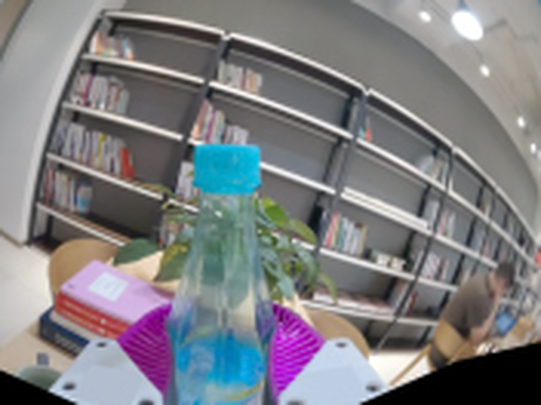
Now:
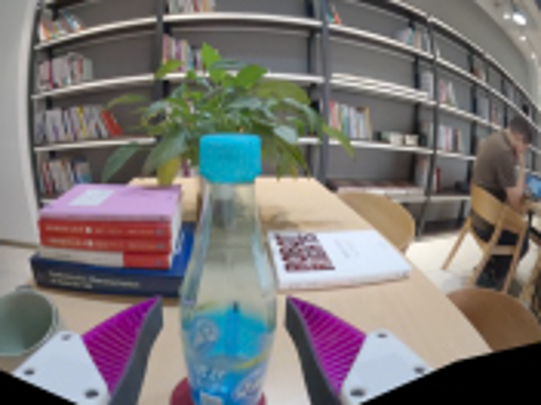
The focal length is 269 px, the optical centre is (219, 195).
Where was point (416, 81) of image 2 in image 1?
[421, 208]
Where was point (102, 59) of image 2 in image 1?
[140, 97]
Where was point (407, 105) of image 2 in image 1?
[404, 230]
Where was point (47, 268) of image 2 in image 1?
[55, 331]
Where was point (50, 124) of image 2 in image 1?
[70, 137]
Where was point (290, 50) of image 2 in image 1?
[313, 152]
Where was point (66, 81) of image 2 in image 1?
[99, 103]
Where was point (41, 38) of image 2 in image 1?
[91, 49]
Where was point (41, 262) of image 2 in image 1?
[51, 324]
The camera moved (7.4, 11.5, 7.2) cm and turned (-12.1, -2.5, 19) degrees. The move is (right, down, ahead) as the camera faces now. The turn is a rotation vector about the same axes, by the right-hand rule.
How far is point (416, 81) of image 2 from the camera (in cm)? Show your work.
In image 1: (421, 208)
Lens distortion: too large to triangulate
Estimated depth ~ 174.3 cm
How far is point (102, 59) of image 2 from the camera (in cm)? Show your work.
In image 1: (140, 97)
Lens distortion: too large to triangulate
Estimated depth ~ 177.4 cm
